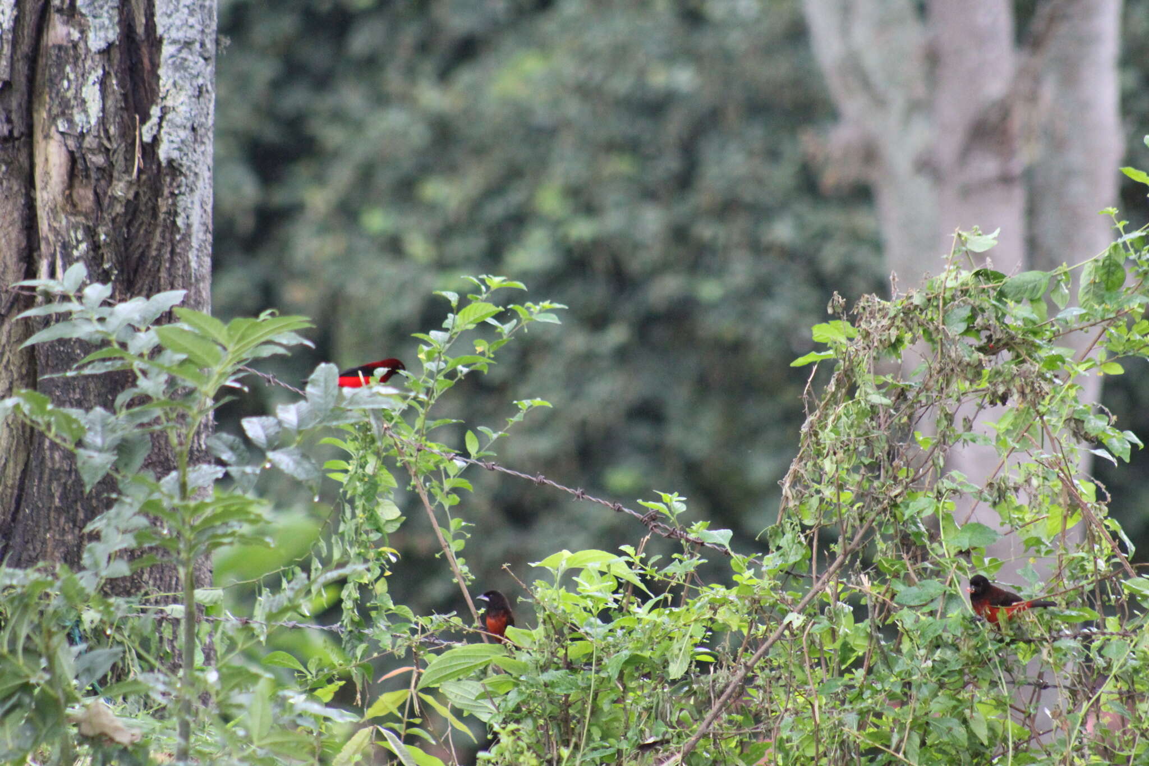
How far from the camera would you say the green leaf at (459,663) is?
About 269.1 cm
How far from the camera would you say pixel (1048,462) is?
About 261.0 cm
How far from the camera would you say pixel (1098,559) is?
About 264.0 cm
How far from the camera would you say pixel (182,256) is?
About 314.0 cm
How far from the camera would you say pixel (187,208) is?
About 314.5 cm
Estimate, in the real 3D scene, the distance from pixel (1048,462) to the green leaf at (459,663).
About 103.1 cm
